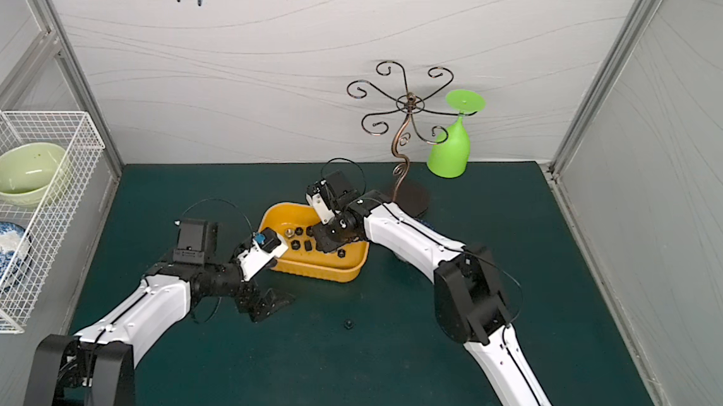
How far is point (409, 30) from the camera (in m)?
0.960
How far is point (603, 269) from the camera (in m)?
1.087
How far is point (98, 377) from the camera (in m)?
0.449
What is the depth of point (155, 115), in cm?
112.3
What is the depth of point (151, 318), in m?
0.547
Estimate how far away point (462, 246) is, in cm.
67.9
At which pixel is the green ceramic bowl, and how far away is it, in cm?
(22, 174), 73.1 cm
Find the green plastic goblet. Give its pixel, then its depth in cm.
(450, 158), 95.6 cm
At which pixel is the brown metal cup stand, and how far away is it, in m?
(411, 106), 0.903 m
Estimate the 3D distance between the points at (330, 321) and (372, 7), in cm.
64.5
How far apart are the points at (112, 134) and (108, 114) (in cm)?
6.0
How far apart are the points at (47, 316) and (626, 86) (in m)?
1.324
